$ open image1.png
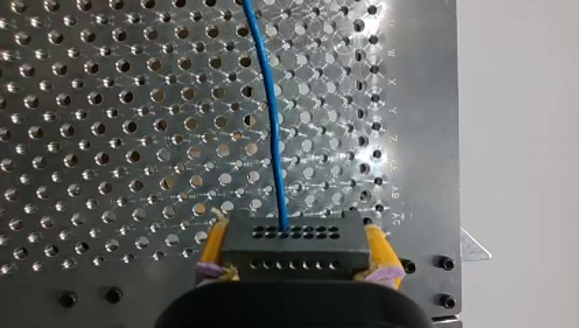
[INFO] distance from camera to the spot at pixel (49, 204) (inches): 11
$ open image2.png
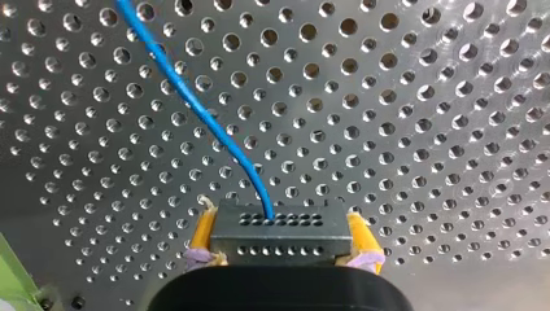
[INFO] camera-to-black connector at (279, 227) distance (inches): 5
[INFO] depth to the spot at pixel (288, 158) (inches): 10
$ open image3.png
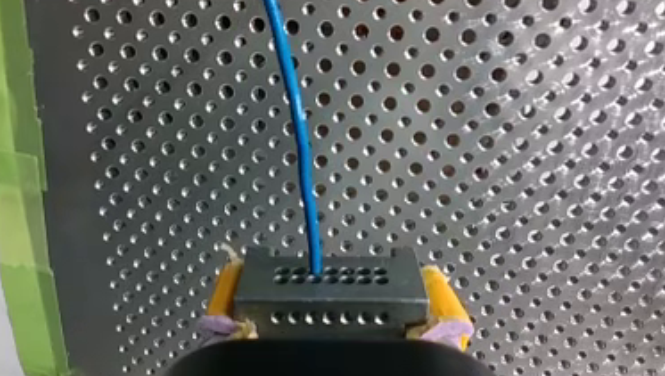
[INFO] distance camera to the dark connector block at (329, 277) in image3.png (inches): 5
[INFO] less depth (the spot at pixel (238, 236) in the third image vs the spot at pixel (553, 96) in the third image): spot at pixel (553, 96) in the third image
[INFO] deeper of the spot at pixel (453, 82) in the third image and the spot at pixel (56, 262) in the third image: spot at pixel (56, 262) in the third image
